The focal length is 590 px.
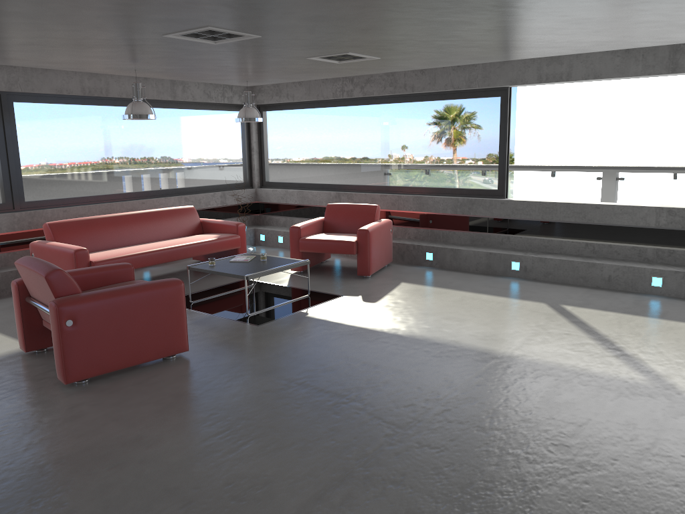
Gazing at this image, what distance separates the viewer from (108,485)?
10.4ft

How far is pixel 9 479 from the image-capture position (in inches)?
127

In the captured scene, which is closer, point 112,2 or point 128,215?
point 112,2

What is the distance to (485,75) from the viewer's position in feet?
26.1

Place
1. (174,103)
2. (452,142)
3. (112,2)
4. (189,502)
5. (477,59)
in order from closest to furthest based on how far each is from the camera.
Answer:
(189,502), (112,2), (477,59), (452,142), (174,103)

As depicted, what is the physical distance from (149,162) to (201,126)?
3.96 ft

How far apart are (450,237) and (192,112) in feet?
15.4

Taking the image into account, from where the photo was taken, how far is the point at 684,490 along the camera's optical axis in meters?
3.02

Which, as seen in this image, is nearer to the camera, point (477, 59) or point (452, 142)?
point (477, 59)

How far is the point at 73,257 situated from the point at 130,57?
2.24 m

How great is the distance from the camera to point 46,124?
7871mm

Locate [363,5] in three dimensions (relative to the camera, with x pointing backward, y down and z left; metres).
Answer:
(-3.84, -1.63, -0.14)

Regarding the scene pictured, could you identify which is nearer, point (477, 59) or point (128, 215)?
point (477, 59)

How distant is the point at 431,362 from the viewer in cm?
483

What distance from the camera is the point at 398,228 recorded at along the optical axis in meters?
9.17

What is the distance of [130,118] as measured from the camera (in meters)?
6.86

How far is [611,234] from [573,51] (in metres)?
2.43

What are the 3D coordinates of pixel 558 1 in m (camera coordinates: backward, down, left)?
(-3.84, -1.65, -1.40)

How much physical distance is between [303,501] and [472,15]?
11.1 feet

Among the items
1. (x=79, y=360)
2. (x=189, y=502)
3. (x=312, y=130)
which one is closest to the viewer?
(x=189, y=502)

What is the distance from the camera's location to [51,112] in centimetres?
791

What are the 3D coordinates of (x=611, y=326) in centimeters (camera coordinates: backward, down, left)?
(-565, 67, -256)

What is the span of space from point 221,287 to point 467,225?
11.7 ft
